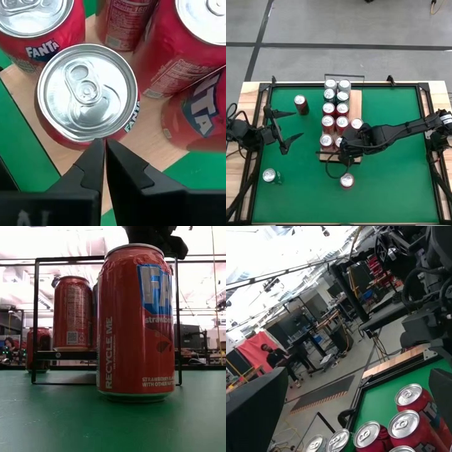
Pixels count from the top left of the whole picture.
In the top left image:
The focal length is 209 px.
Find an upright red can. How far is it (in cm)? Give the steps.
Location: (86, 92)
Edge pixels: (39, 108), (134, 77)
Span in the image = sqrt((134 - 39)**2 + (108 - 77)**2) = 100 px
Physical span ~ 5.6 cm
Depth = focal length * physical span / span in the image = 209 * 5.6 / 100 = 11.7 cm
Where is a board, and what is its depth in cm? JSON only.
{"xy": [165, 144], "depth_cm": 23.1}
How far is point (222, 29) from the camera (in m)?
0.119
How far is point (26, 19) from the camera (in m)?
0.120
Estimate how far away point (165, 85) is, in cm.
18.0
